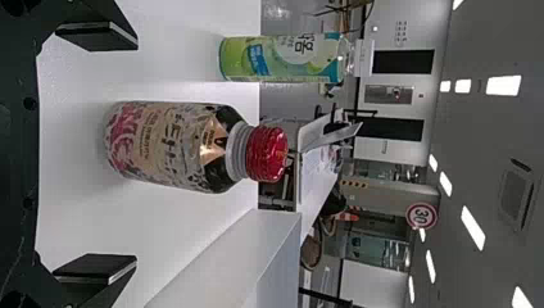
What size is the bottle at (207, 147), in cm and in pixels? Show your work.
Physical span ≈ 12.8 cm
Edges: (105, 142), (284, 152)
Span in the image = √((284 − 105)² + (152 − 142)²) = 179 px
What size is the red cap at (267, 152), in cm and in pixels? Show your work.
Physical span ≈ 3.5 cm
Edges: (267, 127), (267, 181)
Span in the image = 181 − 127 = 54 px
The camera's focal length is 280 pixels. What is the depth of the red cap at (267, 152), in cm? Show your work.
Depth = focal length × physical span ÷ span in the image = 280 × 3.5 ÷ 54 = 18.1 cm
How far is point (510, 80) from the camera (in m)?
4.13
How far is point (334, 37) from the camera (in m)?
0.30
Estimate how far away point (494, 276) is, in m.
3.88
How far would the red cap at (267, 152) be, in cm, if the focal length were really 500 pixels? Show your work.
Depth = focal length × physical span ÷ span in the image = 500 × 3.5 ÷ 54 = 32.4 cm
